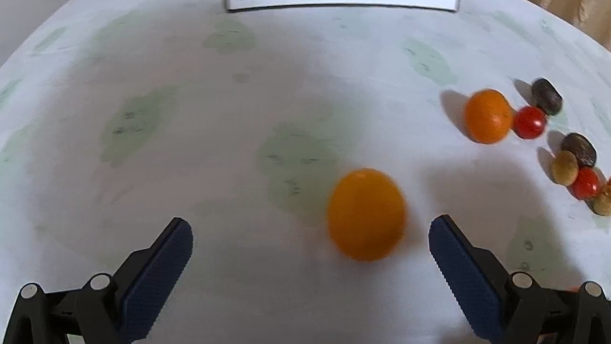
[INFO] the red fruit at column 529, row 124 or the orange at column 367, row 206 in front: the orange
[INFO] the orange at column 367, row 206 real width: 0.036 m
